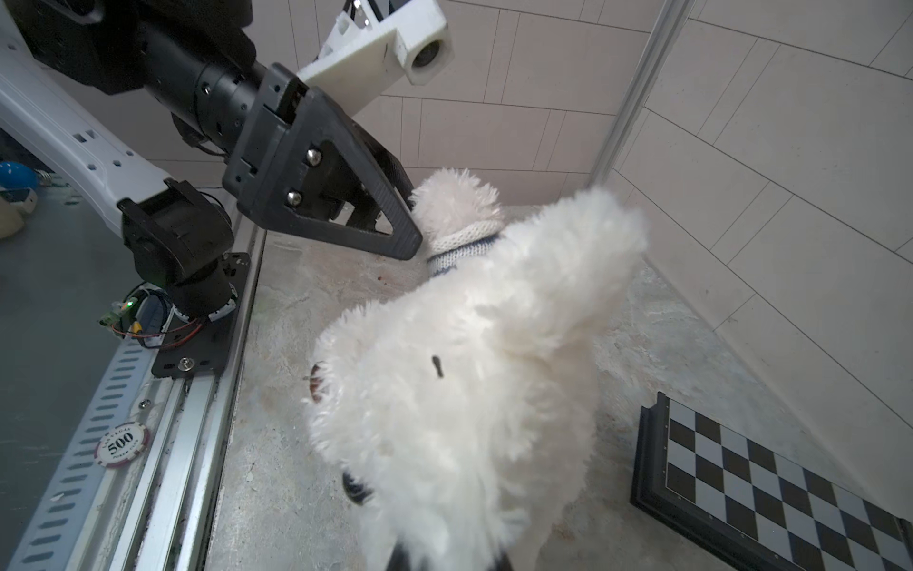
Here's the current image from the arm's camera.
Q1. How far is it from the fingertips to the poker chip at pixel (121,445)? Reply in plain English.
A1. About 0.38 m straight-line.

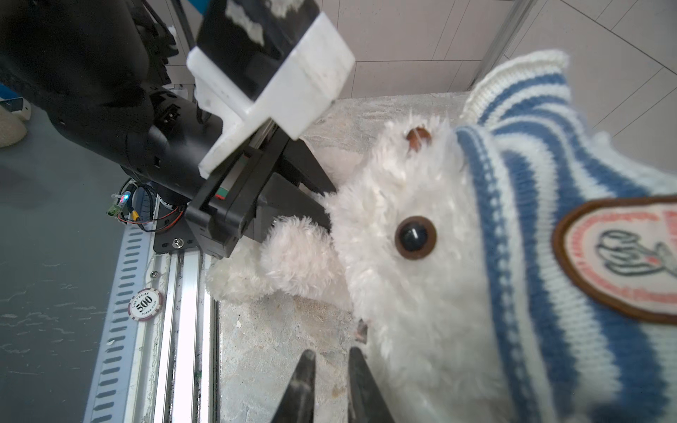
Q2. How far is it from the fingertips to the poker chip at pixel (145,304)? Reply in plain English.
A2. About 0.33 m straight-line.

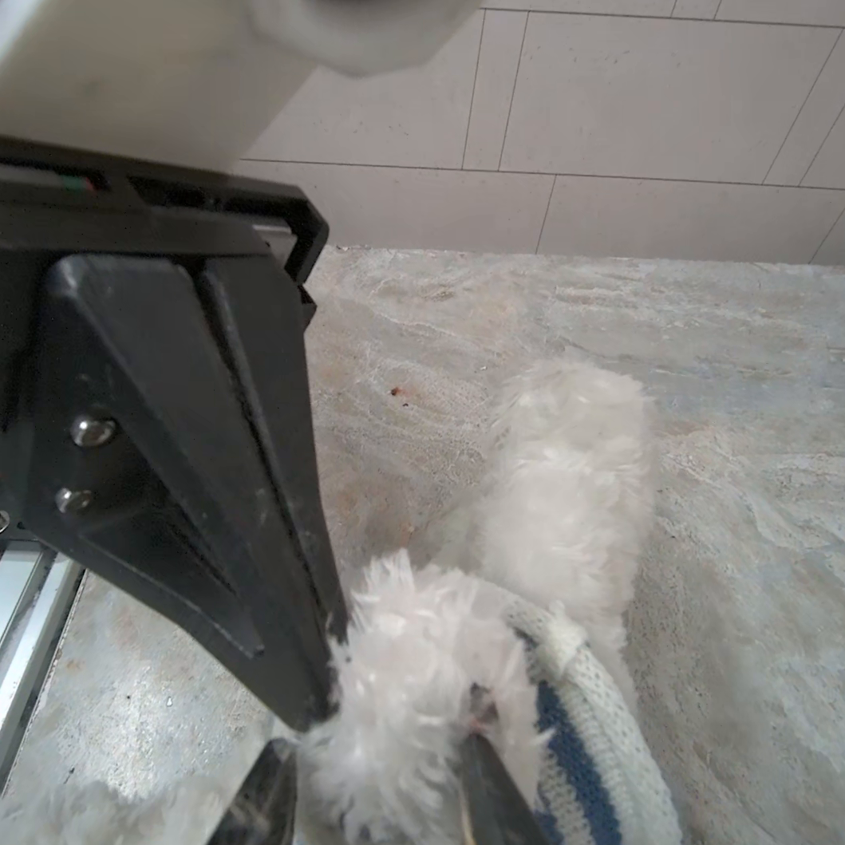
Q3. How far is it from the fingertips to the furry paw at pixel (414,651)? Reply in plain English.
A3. About 0.02 m straight-line.

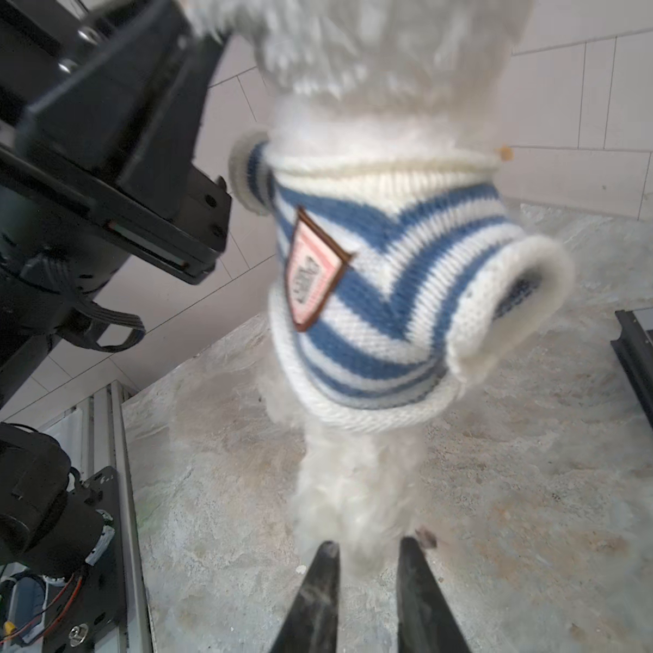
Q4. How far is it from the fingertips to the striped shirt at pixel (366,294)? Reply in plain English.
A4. About 0.07 m straight-line.

